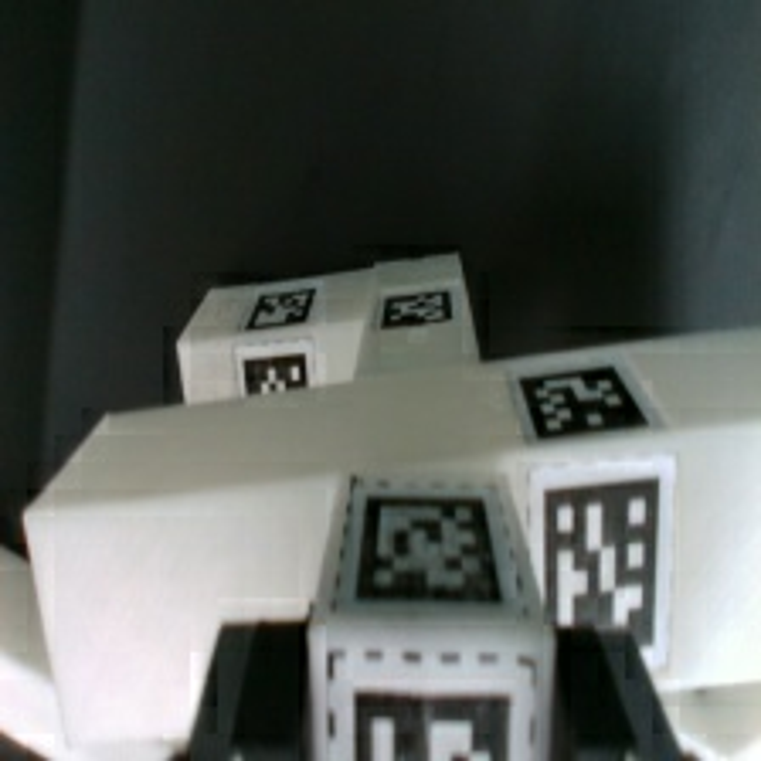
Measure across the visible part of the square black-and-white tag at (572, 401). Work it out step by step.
Real size: about 2.2 cm
Edge pixels: (522, 408), (637, 393)
Size in pixels = sqrt((637 - 522)^2 + (408 - 393)^2) = 116 px
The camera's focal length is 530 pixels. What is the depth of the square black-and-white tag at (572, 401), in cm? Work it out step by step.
Distance from the camera = focal length * real size / size in pixels = 530 * 2.2 / 116 = 10.1 cm
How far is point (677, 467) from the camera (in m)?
0.094
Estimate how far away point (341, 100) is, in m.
0.183
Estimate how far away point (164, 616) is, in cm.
10.6
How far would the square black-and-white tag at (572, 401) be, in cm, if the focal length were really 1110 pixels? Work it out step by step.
Distance from the camera = focal length * real size / size in pixels = 1110 * 2.2 / 116 = 21.1 cm
